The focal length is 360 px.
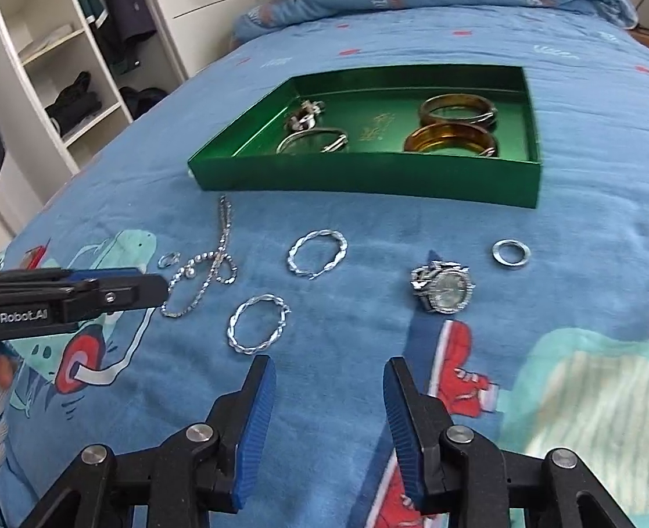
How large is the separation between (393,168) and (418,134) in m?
0.07

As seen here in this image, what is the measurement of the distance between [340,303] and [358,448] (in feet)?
0.27

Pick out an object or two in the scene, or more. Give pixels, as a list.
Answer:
- bangles (451, 141)

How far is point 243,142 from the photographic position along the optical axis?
37.8 cm

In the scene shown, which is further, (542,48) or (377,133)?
(542,48)

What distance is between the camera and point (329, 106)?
40.1cm

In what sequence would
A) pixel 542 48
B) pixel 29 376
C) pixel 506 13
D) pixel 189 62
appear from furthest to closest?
pixel 189 62
pixel 506 13
pixel 542 48
pixel 29 376

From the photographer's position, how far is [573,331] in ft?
0.47

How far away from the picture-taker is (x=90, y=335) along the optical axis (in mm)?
256

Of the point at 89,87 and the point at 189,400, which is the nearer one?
the point at 189,400

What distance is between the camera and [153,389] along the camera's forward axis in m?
0.20

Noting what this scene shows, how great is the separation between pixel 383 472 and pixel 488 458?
0.08 metres

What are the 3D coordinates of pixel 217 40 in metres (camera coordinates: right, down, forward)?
(-0.537, -1.111, 1.477)

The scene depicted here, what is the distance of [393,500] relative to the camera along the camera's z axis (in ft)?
0.41

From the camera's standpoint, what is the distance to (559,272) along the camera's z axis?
0.17m

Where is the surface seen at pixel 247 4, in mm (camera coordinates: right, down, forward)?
(-437, -1465, 1600)

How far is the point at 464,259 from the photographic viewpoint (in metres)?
0.19

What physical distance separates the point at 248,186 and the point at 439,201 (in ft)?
0.54
